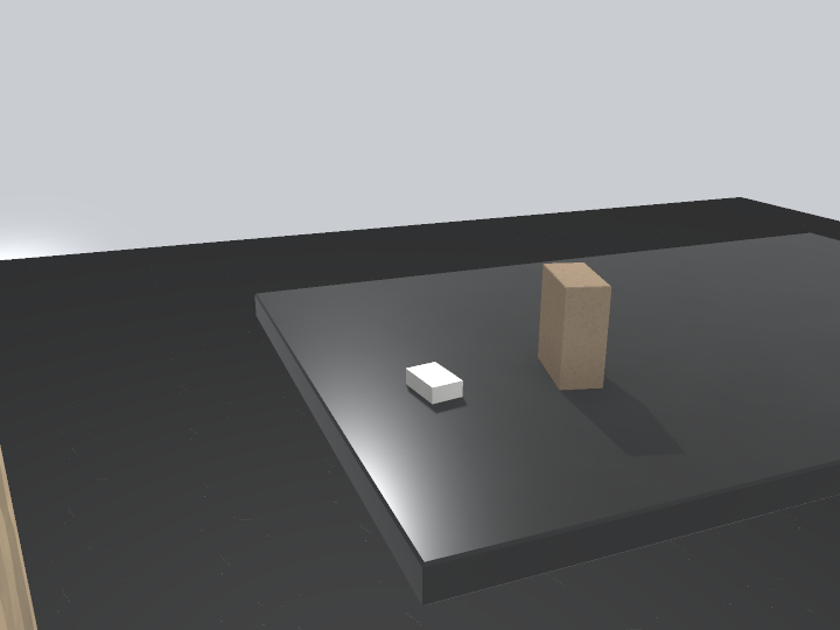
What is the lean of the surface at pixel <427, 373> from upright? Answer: 90°
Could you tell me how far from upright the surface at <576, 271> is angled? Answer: 90°
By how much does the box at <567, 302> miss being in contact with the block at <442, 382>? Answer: 8 centimetres
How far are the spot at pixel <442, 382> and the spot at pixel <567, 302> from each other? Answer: 12 centimetres
